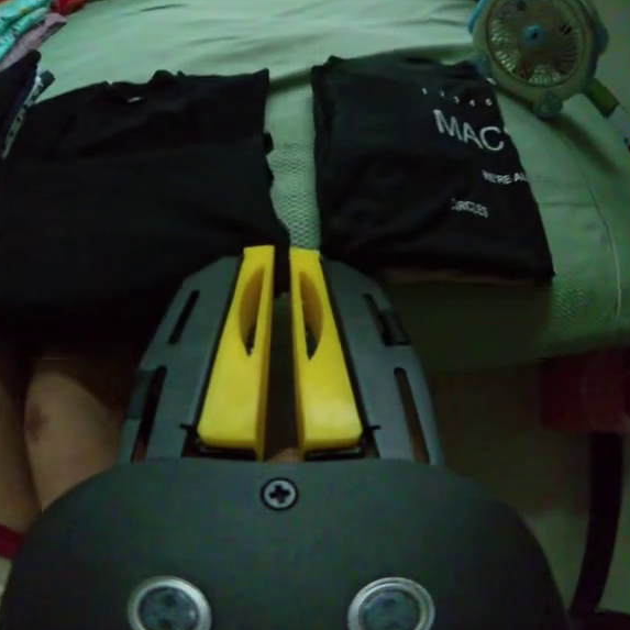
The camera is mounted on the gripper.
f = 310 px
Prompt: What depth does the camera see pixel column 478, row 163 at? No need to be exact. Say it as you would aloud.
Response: Three hundred thirty-eight millimetres

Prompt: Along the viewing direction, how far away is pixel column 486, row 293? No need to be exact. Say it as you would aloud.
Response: Three hundred forty-six millimetres

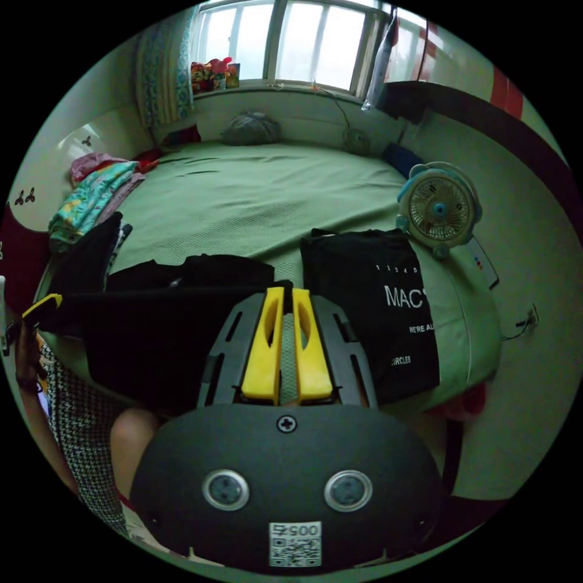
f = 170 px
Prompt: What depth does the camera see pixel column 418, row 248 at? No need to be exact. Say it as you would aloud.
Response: Five hundred eleven millimetres

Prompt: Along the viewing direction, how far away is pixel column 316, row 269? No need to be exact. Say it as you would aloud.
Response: Three hundred fifty-one millimetres

